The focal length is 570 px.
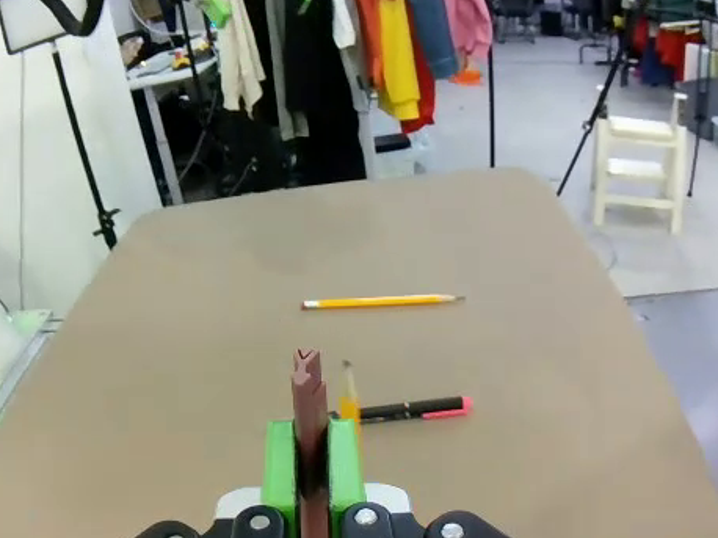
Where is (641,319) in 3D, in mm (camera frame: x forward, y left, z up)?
(1935, -1052, -172)

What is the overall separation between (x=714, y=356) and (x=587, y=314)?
63.03 inches

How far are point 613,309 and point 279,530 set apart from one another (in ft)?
1.581

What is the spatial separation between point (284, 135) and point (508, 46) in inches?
200.78

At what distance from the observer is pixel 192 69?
250.0cm

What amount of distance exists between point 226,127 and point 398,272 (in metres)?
2.613

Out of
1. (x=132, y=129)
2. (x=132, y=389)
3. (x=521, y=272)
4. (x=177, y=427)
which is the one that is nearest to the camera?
(x=177, y=427)

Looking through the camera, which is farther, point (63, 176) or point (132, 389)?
point (63, 176)

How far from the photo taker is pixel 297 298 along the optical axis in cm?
58.4

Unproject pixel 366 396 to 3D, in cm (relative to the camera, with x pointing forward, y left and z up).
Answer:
(45.0, -0.6, -10.2)

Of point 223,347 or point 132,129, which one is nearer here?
point 223,347

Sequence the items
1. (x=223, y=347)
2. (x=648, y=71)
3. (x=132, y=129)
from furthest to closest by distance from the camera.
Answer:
(x=648, y=71)
(x=132, y=129)
(x=223, y=347)

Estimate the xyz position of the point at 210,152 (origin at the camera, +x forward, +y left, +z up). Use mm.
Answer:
(3435, 914, 733)

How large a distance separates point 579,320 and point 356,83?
4.820ft

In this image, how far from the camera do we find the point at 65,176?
1570 millimetres

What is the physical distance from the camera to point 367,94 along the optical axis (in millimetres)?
1849

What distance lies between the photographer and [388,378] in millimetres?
465

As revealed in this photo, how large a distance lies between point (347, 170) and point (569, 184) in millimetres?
1435

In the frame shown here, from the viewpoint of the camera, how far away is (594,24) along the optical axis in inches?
201.81

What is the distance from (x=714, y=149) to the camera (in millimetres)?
3229

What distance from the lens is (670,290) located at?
6.711ft

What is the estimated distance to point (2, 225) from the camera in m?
1.438

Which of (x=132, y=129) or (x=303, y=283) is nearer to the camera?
(x=303, y=283)
